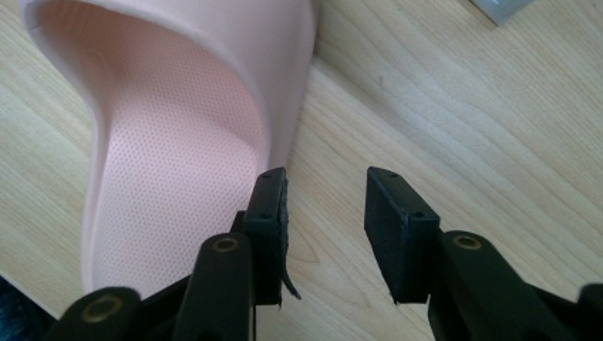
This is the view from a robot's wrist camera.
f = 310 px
Depth to the spot at (565, 66), please. (Unit: meters) A rough figure will do. Leave out the unit.

0.18

How far away does the spot at (556, 85) sit from the point where this was shot? (Unit: meters) A rough figure will do. Leave out the unit.

0.18

What's farther from the viewpoint: the spot at (162, 326) or the spot at (195, 145)?

spot at (195, 145)

Identify whichever of the spot at (330, 178) and the spot at (256, 134) lies farther from the camera.

spot at (330, 178)

distance from the spot at (556, 85) to the spot at (195, 145)? (Unit: meters) A rough figure will do. Leave out the unit.

0.20

how far apart the spot at (330, 178) and the spot at (256, 134)
(Unit: meters) A rough figure will do. Leave out the unit.

0.05

i need the depth for the spot at (110, 91)
(Unit: meters) A rough figure will do. Leave out the unit.

0.14

For the log: distance between the spot at (110, 91) and the spot at (162, 326)? (Unit: meters) A rough figure will do. Leave out the unit.

0.11

